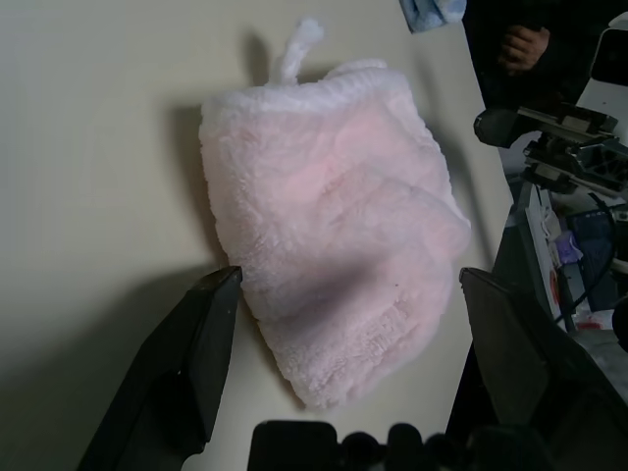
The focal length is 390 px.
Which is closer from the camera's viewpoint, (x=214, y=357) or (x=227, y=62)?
(x=214, y=357)

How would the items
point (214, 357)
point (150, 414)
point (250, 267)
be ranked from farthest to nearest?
point (250, 267) → point (214, 357) → point (150, 414)

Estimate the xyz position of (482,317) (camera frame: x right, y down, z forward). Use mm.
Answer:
(47, 22, 108)

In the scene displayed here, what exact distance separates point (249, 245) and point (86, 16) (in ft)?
0.265

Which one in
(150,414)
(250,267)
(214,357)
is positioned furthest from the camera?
(250,267)

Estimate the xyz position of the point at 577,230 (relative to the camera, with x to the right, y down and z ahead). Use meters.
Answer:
(0.880, -0.035, 1.287)

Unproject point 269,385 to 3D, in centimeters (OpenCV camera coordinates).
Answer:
(-1.6, 5.2, 14.0)

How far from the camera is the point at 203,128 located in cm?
12.2

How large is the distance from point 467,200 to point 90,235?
43.2 cm

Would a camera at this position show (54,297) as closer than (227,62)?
Yes

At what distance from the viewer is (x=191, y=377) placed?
0.265 ft

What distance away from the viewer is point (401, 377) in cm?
22.7

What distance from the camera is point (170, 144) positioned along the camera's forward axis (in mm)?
123

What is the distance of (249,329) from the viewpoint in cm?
14.0

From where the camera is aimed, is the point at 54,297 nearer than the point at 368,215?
Yes

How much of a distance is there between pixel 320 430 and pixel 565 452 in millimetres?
48

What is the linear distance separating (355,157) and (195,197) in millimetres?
66

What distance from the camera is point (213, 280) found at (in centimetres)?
11.2

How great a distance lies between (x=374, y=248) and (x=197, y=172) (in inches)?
2.81

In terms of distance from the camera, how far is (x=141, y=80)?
11.8 centimetres

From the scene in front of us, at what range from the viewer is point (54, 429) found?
3.31 inches

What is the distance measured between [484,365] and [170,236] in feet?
0.318

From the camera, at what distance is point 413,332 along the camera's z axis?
16.1cm
